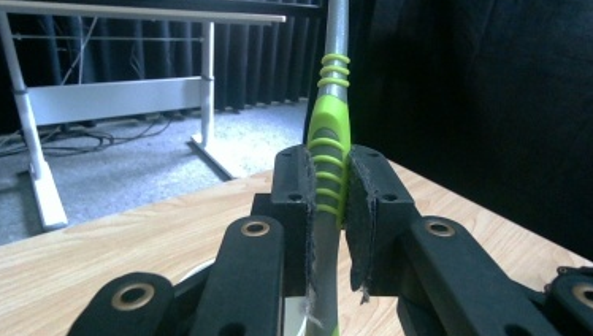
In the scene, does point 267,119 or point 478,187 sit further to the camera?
point 267,119

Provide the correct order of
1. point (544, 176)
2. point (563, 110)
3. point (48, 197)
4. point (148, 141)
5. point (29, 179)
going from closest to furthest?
1. point (563, 110)
2. point (544, 176)
3. point (48, 197)
4. point (29, 179)
5. point (148, 141)

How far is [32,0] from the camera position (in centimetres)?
76.0

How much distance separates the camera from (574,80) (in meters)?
1.029

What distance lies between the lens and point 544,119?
3.608 feet

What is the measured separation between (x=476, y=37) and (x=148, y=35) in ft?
4.611

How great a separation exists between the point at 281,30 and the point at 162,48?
0.916m

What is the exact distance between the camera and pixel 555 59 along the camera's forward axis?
3.453ft

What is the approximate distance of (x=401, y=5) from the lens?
1374 mm

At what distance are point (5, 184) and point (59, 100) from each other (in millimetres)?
406

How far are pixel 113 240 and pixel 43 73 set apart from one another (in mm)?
1476

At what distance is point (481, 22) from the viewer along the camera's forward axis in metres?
1.177

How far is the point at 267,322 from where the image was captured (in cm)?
5.1

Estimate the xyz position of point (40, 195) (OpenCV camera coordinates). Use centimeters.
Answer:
(-94.1, 10.2, 124.3)

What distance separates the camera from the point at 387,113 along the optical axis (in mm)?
1529

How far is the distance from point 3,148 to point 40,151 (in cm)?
43.8

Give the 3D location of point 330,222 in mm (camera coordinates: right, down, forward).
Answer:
(10, 15, 97)

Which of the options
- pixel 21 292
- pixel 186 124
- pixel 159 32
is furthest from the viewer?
pixel 186 124

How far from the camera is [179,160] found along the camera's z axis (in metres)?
1.686

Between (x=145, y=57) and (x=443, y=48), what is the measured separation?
134.2cm

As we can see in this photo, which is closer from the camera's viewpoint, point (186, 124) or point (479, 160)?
point (479, 160)

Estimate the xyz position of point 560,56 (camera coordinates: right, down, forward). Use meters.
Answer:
(0.806, -0.341, 1.043)

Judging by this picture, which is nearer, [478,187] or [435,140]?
[478,187]
